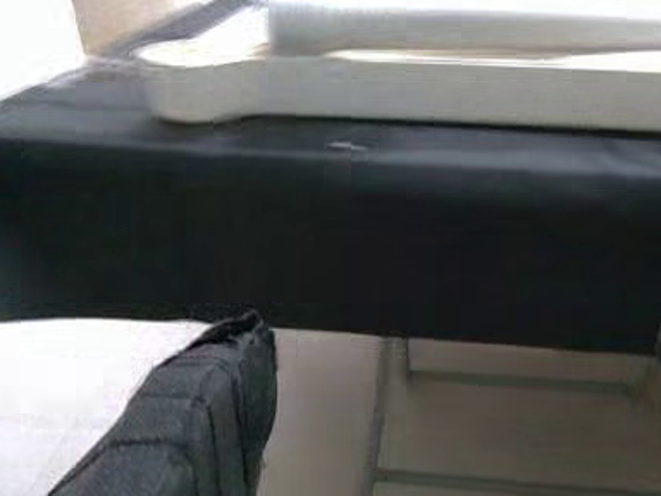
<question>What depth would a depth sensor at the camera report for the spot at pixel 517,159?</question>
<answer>about 33.9 cm</answer>
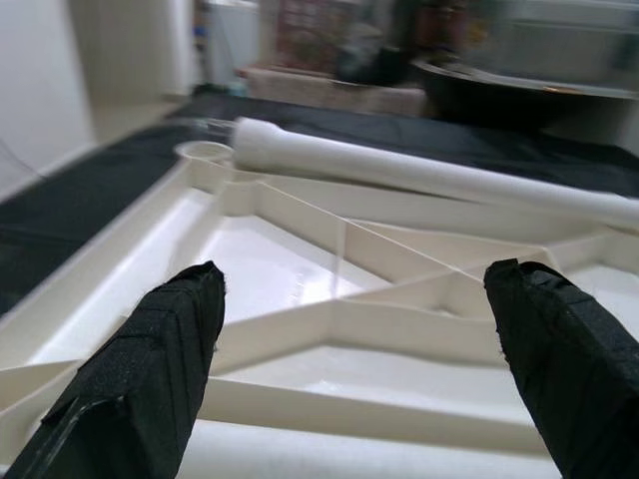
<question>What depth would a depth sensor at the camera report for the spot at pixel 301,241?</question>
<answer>about 33.6 cm</answer>
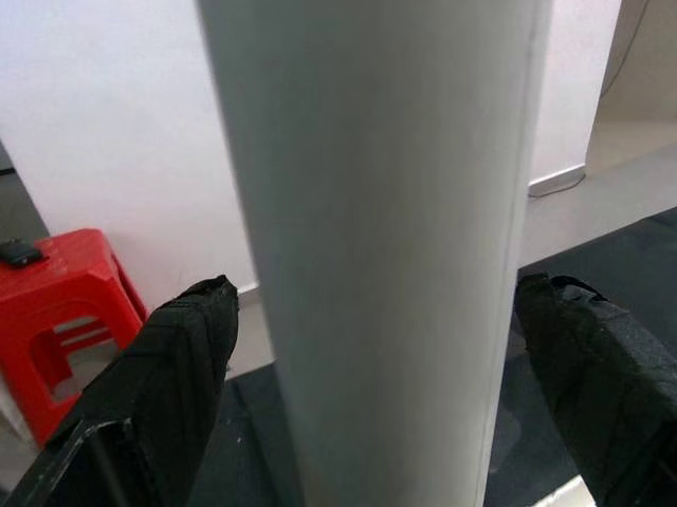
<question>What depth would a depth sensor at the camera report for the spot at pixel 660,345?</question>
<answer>about 7.0 cm</answer>
